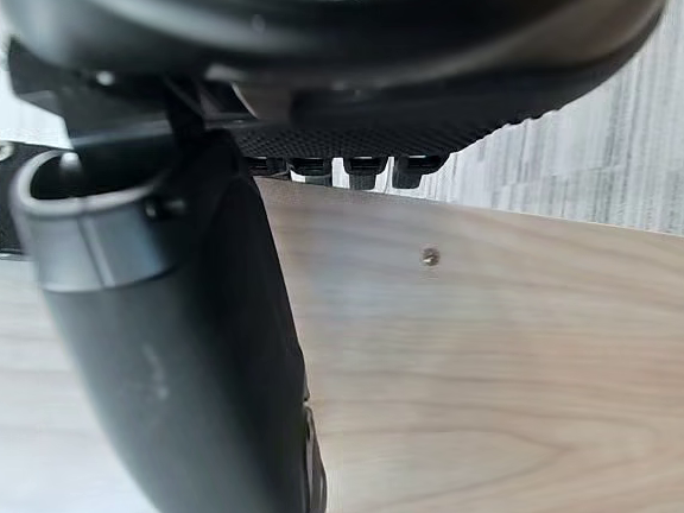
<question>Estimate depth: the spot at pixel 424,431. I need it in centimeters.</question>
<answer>16.5 centimeters</answer>
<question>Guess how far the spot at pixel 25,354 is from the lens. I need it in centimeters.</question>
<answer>12.0 centimeters</answer>
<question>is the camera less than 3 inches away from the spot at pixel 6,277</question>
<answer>no</answer>
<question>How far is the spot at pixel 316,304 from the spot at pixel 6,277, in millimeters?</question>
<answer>105 millimeters</answer>
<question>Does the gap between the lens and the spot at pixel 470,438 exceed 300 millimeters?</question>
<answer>no</answer>
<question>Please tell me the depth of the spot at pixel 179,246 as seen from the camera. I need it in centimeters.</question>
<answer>4.9 centimeters</answer>
